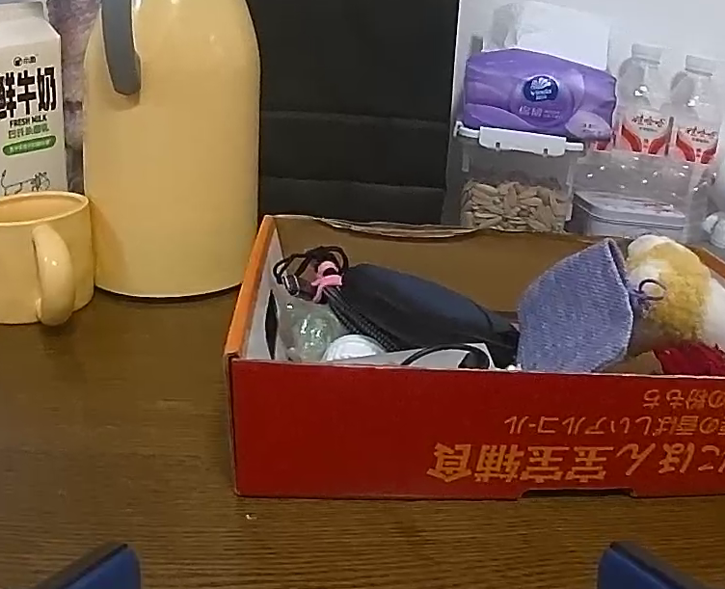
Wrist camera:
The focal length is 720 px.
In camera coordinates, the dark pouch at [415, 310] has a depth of three hundred fifty-two millimetres.
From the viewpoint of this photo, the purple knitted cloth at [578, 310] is three hundred sixty millimetres away.
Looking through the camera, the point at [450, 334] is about three hundred fifty-seven millimetres away.
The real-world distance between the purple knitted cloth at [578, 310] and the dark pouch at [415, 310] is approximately eighty-six millimetres.
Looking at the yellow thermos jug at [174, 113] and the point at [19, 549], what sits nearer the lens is the point at [19, 549].
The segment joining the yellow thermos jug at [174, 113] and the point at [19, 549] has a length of three hundred twenty-two millimetres.
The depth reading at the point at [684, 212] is seven hundred forty-three millimetres.
